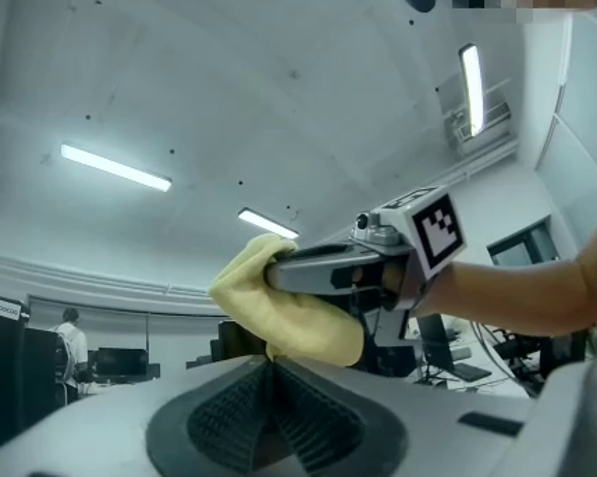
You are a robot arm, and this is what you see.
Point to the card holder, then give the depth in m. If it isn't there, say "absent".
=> absent
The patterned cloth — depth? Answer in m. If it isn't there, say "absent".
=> absent
